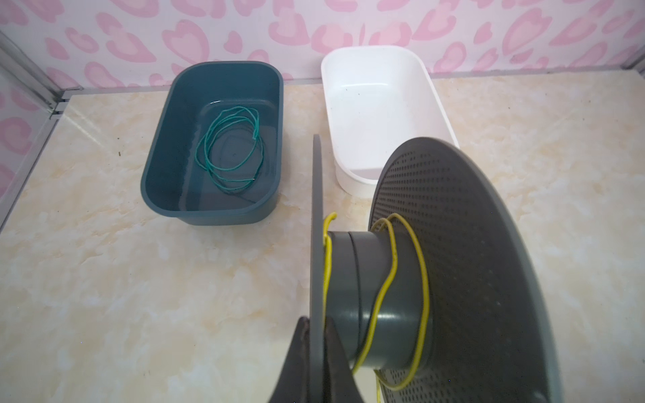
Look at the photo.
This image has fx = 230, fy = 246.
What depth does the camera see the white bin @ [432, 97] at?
33.0 centimeters
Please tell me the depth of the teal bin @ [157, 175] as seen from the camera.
28.4 centimeters
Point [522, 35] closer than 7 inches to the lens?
no
